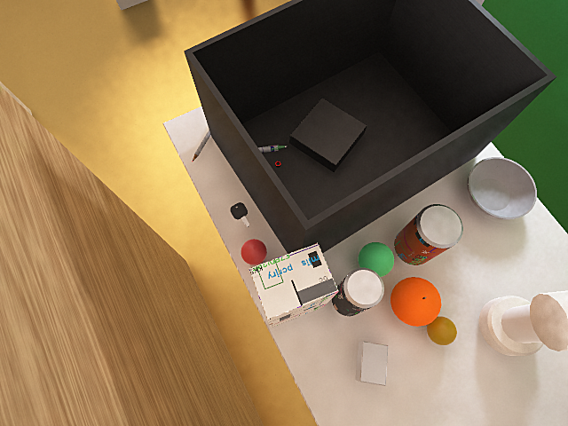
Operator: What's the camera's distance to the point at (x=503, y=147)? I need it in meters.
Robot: 1.125 metres
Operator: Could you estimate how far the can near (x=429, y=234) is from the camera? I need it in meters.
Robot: 0.532 metres
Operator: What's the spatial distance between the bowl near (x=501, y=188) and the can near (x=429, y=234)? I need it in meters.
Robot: 0.255 metres
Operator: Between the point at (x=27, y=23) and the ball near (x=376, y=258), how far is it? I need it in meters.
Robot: 2.246 metres
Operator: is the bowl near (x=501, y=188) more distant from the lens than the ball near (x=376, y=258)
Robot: yes
